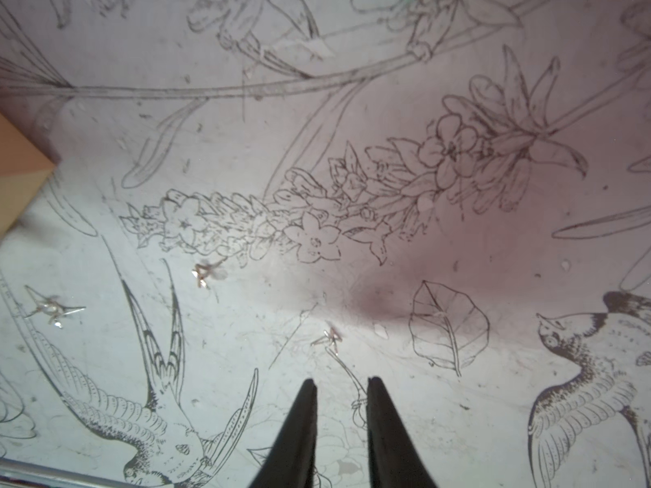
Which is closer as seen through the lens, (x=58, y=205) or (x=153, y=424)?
(x=58, y=205)

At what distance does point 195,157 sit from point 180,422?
0.442 feet

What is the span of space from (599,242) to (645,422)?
9.8 cm

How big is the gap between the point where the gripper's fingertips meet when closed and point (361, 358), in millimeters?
33

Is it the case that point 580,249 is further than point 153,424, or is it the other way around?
point 153,424

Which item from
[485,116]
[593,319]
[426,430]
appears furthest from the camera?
[426,430]

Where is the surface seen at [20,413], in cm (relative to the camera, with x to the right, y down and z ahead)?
(-17.0, 8.9, 16.7)

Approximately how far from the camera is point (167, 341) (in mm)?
135

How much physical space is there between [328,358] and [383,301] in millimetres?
38

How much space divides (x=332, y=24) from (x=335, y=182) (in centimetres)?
4.5

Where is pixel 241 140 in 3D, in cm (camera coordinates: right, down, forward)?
(-2.9, -3.4, 9.8)

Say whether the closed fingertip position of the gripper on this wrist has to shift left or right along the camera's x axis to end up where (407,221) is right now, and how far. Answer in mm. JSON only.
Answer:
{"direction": "right", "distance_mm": 24}

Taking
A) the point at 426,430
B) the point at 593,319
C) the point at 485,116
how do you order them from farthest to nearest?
the point at 426,430 > the point at 593,319 > the point at 485,116

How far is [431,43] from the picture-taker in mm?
81

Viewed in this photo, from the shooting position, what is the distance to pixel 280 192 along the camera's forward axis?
0.337 ft

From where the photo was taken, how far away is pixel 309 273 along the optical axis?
0.114 m

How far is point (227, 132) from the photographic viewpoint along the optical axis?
9.7cm

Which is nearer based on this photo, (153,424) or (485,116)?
(485,116)

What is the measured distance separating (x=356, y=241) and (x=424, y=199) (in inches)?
1.16

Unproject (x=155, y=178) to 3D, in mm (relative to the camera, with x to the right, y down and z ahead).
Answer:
(-63, -23, 107)

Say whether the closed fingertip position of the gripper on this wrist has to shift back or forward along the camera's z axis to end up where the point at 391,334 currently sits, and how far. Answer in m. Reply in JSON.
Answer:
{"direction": "forward", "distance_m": 0.025}

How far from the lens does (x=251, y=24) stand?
8.5 cm

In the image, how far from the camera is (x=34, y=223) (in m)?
0.120

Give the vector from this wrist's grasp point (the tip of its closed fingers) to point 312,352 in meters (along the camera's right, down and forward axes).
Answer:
(-0.012, -0.002, 0.033)

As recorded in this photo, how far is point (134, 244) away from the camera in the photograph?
11.8cm

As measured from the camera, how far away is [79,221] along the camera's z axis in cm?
11.7

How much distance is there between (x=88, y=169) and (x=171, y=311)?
0.201ft
